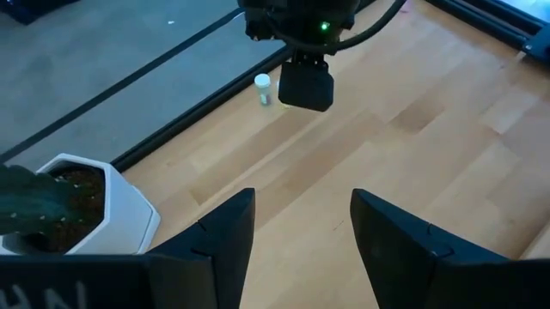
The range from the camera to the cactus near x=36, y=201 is 28.9 cm.
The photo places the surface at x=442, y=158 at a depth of 45.7 cm.
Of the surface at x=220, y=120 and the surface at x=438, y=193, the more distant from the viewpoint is the surface at x=220, y=120.
